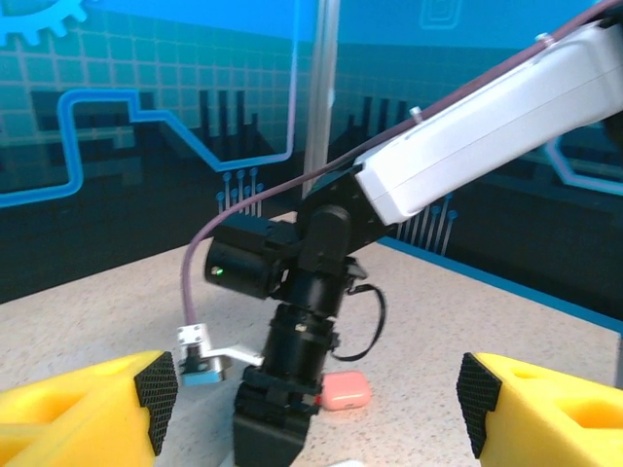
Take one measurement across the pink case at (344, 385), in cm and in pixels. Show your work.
Actual size: about 4.0 cm
Edge pixels: (343, 371), (347, 408)
Apparent size = sqrt((347 - 343)^2 + (408 - 371)^2) = 37 px
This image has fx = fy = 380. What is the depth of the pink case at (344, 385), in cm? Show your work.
Distance = focal length * actual size / apparent size = 380 * 4.0 / 37 = 41.1 cm
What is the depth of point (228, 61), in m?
0.717
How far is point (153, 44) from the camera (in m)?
0.604
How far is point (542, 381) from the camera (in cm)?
7.8
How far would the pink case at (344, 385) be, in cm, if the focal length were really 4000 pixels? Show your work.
Distance = focal length * actual size / apparent size = 4000 * 4.0 / 37 = 432.4 cm
